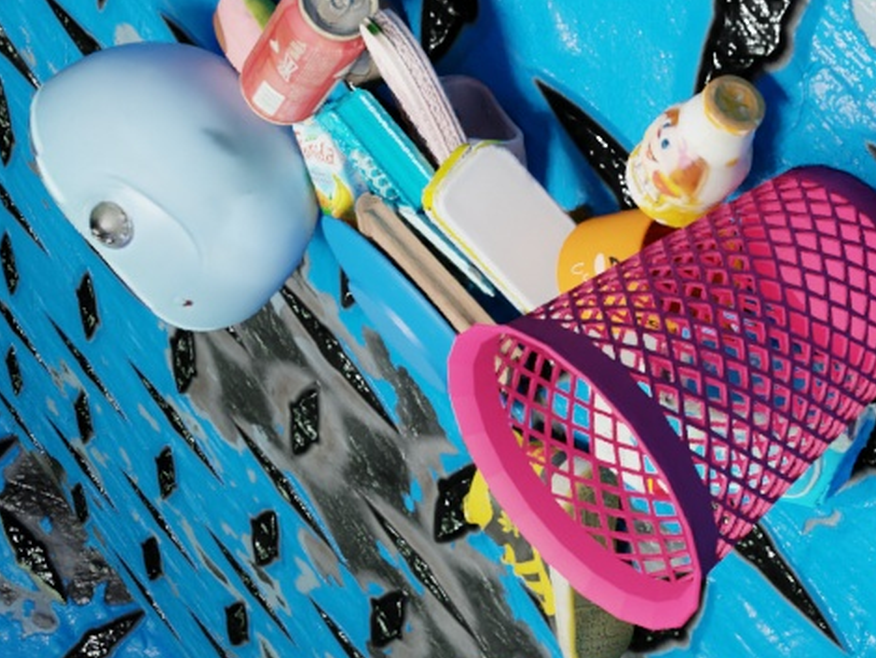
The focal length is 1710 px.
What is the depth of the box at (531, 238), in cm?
112.9
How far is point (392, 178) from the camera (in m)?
1.237
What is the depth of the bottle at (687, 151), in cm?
98.2
